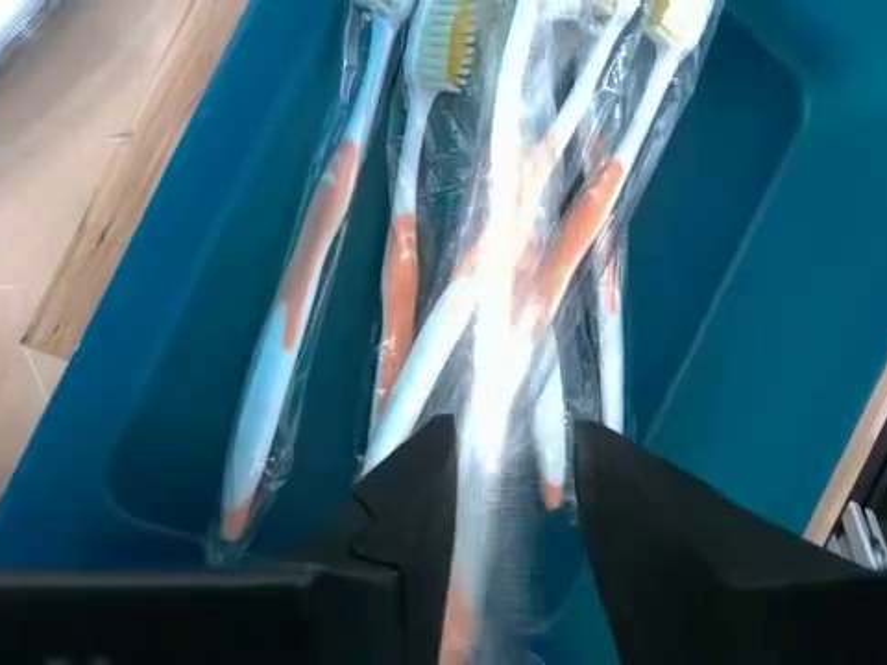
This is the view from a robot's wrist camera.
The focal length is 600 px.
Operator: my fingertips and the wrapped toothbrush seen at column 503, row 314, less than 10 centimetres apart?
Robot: yes
